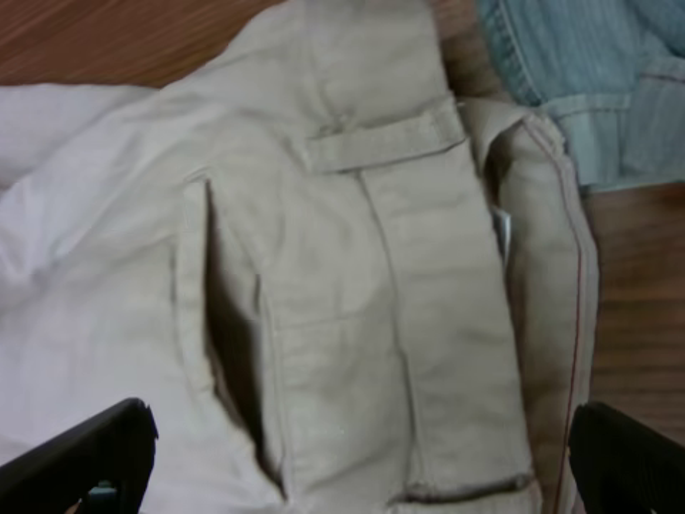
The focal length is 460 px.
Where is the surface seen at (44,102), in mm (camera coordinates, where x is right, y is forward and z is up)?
(-187, 297, 98)

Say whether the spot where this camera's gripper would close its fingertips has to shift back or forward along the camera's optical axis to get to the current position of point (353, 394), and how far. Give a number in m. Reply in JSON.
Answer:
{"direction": "forward", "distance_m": 0.085}

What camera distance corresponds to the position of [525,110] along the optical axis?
0.540 feet

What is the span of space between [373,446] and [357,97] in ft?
0.450

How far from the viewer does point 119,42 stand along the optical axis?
10.99 inches

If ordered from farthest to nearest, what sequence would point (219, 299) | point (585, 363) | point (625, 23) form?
point (219, 299) > point (585, 363) > point (625, 23)

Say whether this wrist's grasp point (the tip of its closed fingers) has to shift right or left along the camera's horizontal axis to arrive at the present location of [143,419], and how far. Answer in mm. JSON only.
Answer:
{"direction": "left", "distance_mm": 43}

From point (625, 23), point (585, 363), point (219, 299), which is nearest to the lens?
point (625, 23)

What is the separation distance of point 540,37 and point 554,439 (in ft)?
0.523

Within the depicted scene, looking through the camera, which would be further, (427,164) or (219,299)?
(219,299)

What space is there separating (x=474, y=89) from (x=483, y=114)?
1.32 inches

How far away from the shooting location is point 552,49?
0.548ft

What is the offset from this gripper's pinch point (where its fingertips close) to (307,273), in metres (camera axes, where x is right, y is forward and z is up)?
(-0.018, 0.094, 0.028)

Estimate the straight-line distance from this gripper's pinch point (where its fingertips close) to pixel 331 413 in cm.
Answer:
9.1

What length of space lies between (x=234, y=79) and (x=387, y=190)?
97 mm

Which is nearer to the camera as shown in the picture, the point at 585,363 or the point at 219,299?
the point at 585,363

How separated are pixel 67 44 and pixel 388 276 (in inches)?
10.56

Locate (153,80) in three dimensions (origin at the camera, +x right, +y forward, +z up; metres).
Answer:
(-0.109, 0.271, 0.102)

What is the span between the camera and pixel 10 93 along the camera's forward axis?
0.310 metres

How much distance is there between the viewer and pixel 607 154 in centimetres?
15.9

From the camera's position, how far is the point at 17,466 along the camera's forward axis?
6.7 cm

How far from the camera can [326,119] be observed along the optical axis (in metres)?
0.190

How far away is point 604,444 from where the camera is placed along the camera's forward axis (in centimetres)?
8.0

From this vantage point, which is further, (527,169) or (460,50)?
(460,50)

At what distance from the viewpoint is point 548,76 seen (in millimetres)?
167

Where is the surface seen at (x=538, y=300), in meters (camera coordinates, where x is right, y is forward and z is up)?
(0.078, 0.181, -0.017)
